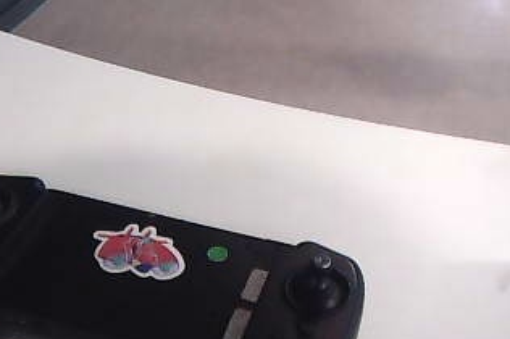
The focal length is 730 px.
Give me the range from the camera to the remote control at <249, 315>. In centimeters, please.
33.1cm.
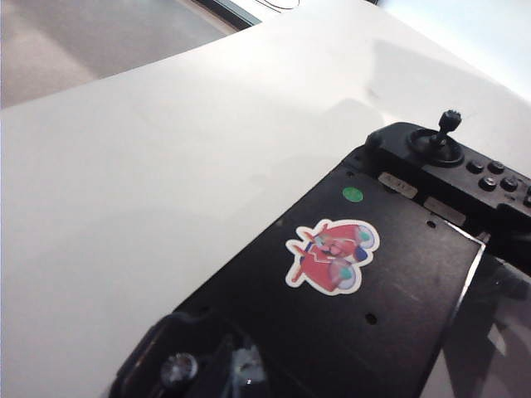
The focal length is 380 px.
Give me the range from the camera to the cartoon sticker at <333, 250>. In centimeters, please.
15.8cm.
